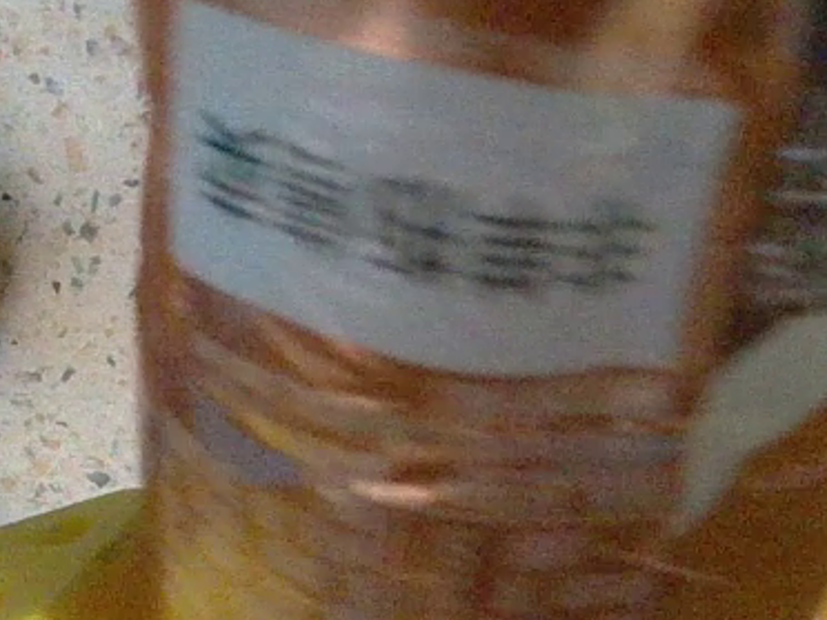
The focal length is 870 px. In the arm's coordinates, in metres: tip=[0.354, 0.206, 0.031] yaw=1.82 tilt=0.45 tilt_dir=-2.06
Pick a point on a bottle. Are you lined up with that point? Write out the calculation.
Bottle: at (556, 187)
Where the gripper would land: (496, 532)
Offset right in the picture: about 0.011 m
Offset up in the picture: about 0.039 m
Picture right, in the arm's axes = (cos(yaw), sin(yaw)) = (cos(1.82), sin(1.82)) = (-0.247, 0.969)
Picture up, in the arm's axes = (-sin(yaw), cos(yaw)) = (-0.969, -0.247)
Move = offset right * picture right + offset up * picture up = 0.011 * (-0.247, 0.969) + 0.039 * (-0.969, -0.247) = (-0.041, 0.001) m
Target = tip + move = (0.354, 0.206) + (-0.041, 0.001) = (0.313, 0.207) m
Length of the move = sqrt((-0.041)^2 + 0.001^2) = 0.041 m
Lined up (within 0.02 m)? 0.041 >= 0.02, so no
